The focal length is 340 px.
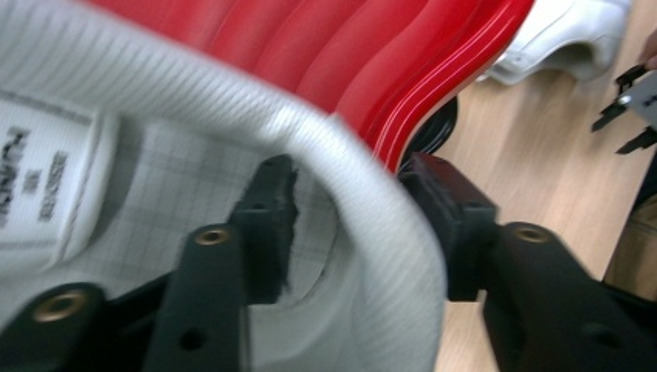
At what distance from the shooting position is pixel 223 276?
0.211 feet

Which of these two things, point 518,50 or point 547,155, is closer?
point 518,50

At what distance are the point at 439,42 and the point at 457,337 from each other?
1.283 feet

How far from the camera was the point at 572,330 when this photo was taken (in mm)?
49

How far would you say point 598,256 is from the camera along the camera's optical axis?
400mm

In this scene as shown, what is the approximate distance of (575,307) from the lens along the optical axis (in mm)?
54

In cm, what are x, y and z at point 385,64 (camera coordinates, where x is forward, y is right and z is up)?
(15.9, 2.8, 5.7)

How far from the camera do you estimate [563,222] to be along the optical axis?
410 mm

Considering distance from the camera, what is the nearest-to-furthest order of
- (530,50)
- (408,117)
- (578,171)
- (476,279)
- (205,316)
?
(205,316), (476,279), (408,117), (530,50), (578,171)

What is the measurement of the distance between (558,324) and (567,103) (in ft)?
1.557

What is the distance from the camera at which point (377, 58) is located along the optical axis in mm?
160

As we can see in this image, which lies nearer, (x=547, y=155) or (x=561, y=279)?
(x=561, y=279)

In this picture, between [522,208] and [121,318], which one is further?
[522,208]

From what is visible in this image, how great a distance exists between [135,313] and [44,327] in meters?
0.016

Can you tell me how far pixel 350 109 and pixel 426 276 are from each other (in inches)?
3.78

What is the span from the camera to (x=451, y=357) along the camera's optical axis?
42.5 centimetres

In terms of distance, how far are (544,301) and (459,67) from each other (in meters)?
0.121

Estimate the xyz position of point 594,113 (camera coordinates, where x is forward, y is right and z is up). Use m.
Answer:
(0.413, 0.332, 0.089)

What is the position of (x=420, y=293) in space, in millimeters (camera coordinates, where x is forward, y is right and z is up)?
(84, 24, -27)

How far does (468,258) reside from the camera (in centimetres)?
8.2

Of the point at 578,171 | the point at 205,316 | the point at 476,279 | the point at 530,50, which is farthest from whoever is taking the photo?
the point at 578,171

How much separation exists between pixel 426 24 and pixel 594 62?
1.138 feet

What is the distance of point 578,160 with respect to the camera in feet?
1.354
